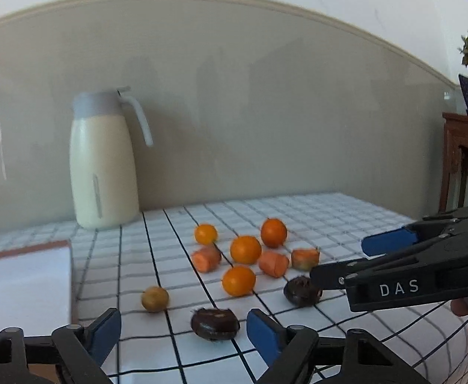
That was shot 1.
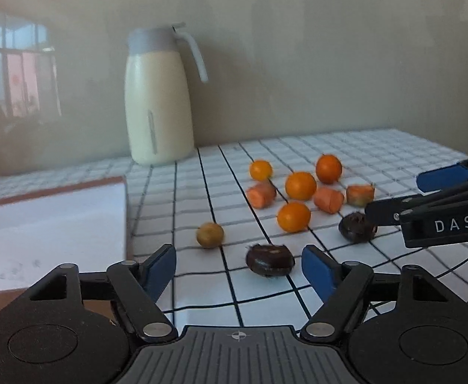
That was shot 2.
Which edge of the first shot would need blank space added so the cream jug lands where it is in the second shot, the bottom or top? Bottom.
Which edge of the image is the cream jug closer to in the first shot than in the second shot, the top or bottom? Bottom.
